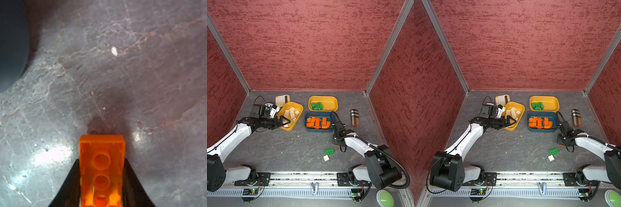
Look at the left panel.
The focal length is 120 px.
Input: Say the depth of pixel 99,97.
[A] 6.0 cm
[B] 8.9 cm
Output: [B] 8.9 cm
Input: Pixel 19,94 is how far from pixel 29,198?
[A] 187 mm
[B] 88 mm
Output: [B] 88 mm
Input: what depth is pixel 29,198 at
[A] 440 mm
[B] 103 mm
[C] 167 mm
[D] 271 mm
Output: [B] 103 mm
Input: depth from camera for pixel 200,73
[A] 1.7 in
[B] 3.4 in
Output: [B] 3.4 in
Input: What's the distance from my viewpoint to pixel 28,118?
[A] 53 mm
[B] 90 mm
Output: [B] 90 mm
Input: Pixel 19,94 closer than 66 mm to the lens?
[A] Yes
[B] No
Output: [B] No
